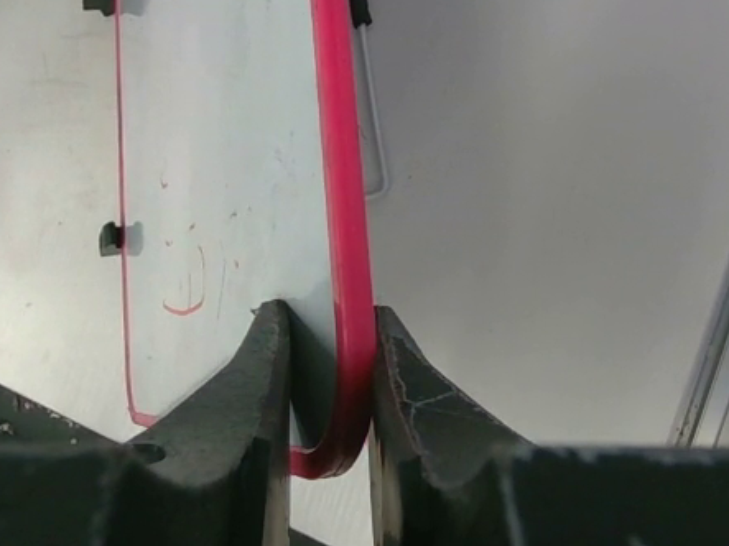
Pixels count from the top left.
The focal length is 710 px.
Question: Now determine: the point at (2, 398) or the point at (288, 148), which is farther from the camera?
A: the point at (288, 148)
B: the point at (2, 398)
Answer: B

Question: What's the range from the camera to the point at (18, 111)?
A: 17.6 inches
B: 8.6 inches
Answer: A

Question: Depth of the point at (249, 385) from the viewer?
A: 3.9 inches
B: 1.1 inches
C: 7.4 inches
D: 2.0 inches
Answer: A

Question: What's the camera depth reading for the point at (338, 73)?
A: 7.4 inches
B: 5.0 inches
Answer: B

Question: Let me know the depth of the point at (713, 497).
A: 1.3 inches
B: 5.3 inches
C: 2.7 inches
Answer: A

